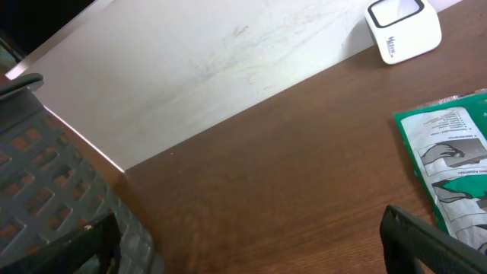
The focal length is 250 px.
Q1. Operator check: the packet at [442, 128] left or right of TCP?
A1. right

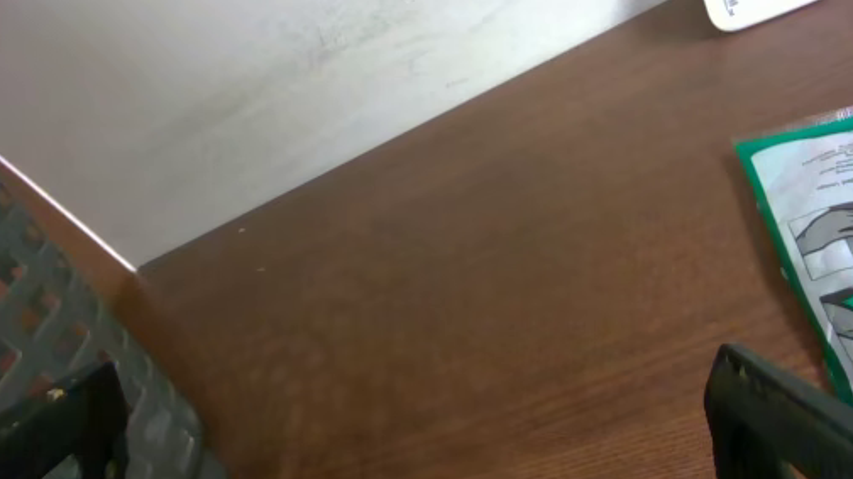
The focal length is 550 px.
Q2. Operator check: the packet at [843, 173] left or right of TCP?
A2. right

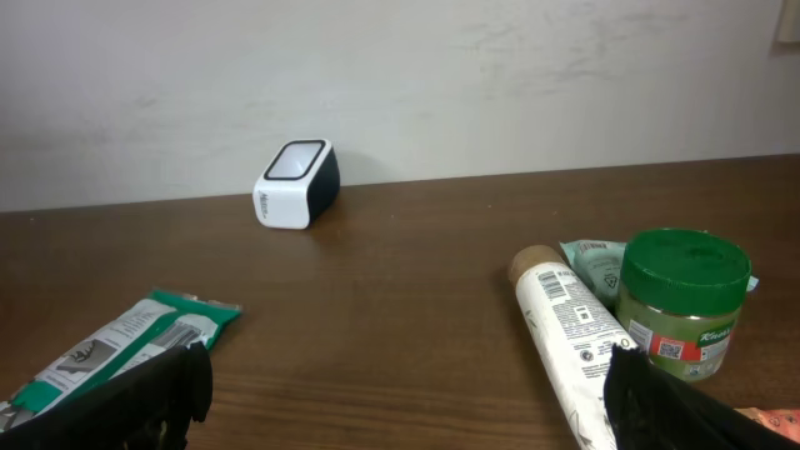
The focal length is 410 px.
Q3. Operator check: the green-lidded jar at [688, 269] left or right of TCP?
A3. right

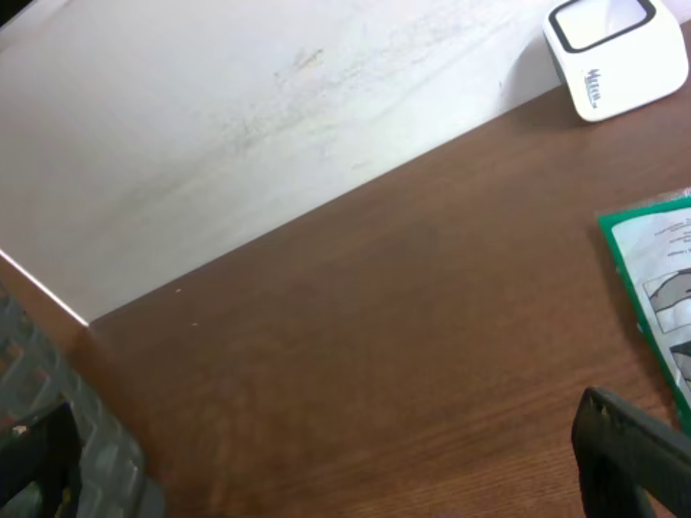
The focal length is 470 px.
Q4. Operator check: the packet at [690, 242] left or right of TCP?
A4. right

